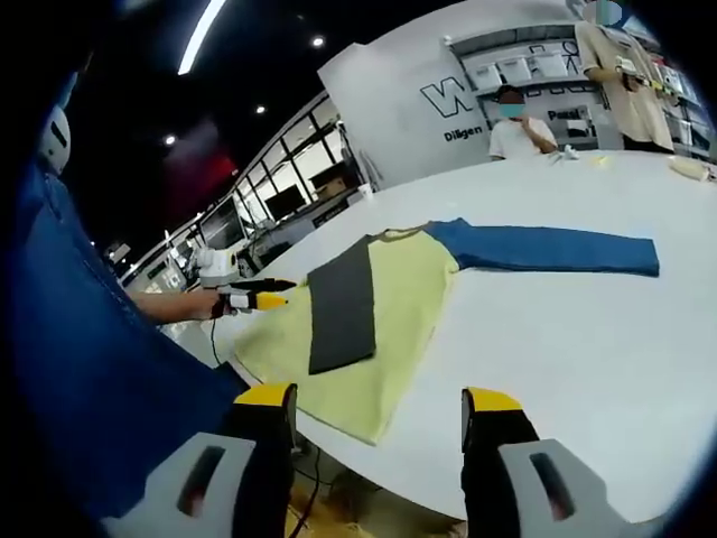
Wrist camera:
Q: what is the distance from camera to pixel x=517, y=238 minus the distance to pixel x=410, y=355
A: 15 cm
B: 9 cm
A: B: 9 cm
Q: What's the distance to pixel x=476, y=104 from the camera position?
A: 100 cm
B: 193 cm
A: B: 193 cm
Q: Which is farther away in this picture, pixel x=440, y=148 or pixel x=260, y=112?
A: pixel x=440, y=148
B: pixel x=260, y=112
A: B: pixel x=260, y=112
Q: At what distance from the camera does pixel x=264, y=152 appear?
A: 621 cm
B: 435 cm
A: B: 435 cm
Q: Now find how far pixel x=440, y=148 is from pixel x=410, y=355.
A: 589 cm
B: 289 cm
A: B: 289 cm
Q: Looking at this photo, what's the depth of pixel x=249, y=297?
A: 36 cm
B: 18 cm
A: A: 36 cm
Q: Judging from the image, how far is pixel x=476, y=104 from pixel x=517, y=238?
A: 445 cm
B: 747 cm
C: 265 cm
D: 158 cm
A: C: 265 cm
